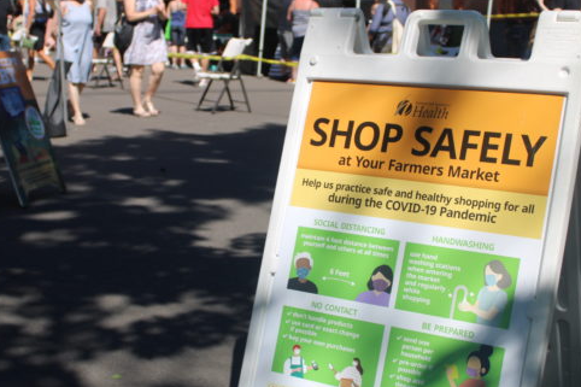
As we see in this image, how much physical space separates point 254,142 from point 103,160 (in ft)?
6.98

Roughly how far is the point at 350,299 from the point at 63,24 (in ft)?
32.1

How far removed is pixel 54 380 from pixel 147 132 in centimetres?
818

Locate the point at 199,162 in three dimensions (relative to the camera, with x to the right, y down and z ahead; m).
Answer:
(-0.90, -0.31, 10.18)

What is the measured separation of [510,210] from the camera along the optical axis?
2.97 meters

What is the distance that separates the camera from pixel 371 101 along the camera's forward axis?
10.6 ft

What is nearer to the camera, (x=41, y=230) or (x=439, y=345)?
(x=439, y=345)

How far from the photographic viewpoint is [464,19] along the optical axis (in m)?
3.12

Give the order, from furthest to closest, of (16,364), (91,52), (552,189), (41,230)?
(91,52)
(41,230)
(16,364)
(552,189)

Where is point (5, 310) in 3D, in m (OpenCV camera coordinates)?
(-1.48, 0.61, 5.30)

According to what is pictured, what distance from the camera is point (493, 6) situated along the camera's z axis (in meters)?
28.5

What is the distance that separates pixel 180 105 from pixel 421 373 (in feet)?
42.7

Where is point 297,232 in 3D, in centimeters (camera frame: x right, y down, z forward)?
(2, 12, 326)

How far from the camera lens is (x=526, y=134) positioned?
2.98 meters

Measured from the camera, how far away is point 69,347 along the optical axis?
473 centimetres

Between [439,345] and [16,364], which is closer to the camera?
[439,345]

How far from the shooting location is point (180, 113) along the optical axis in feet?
47.6

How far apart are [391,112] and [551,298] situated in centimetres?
76

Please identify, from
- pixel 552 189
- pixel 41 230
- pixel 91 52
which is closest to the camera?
pixel 552 189

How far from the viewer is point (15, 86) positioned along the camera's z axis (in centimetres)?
795

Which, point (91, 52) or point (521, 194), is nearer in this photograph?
point (521, 194)

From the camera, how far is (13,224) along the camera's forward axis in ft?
23.9

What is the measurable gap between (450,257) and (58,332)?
2.55m
